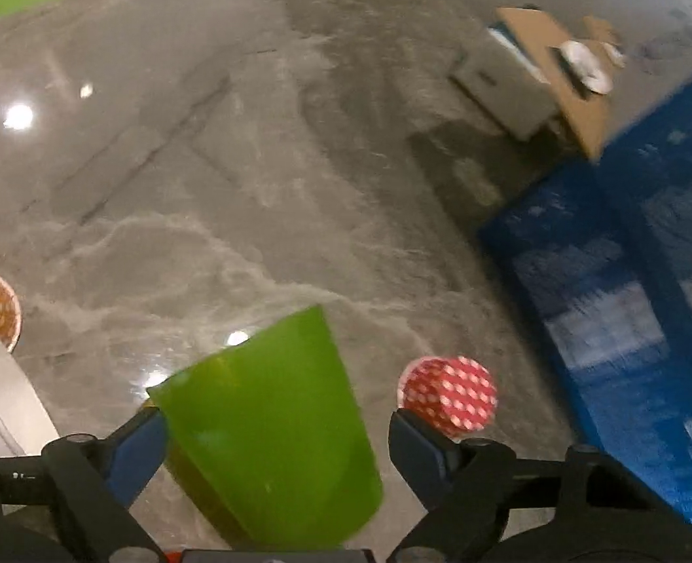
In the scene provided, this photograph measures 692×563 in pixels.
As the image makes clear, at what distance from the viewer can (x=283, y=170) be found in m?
0.279

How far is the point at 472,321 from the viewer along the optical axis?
0.304 metres

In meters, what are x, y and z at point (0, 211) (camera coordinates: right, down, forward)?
(-0.166, -0.037, 0.194)

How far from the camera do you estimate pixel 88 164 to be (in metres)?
0.225

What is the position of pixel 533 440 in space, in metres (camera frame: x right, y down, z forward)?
(0.127, 0.103, 0.296)

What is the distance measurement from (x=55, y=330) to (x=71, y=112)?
12.7 centimetres

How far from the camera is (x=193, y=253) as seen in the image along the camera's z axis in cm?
23.4

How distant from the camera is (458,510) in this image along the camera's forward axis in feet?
0.230

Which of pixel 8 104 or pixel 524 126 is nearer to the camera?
pixel 8 104

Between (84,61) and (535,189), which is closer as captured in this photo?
(84,61)

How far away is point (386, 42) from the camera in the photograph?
385 mm

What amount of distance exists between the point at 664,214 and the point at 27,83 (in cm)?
36.7

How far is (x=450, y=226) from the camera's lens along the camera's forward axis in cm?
32.7

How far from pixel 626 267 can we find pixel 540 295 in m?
0.072

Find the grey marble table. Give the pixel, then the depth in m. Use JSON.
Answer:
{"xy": [156, 158], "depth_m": 0.244}

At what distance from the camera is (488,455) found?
0.091 metres

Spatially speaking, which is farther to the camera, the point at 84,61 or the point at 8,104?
the point at 84,61

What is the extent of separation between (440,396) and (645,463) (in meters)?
0.194
